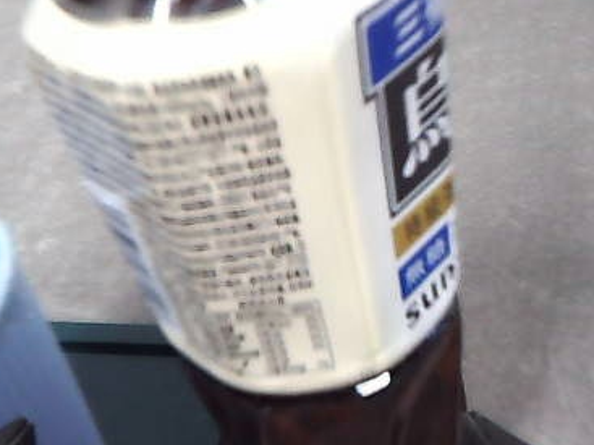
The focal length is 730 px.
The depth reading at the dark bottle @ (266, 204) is 11 centimetres.
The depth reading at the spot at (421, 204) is 12 centimetres.
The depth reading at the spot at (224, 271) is 12 centimetres.
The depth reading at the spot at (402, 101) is 11 centimetres.
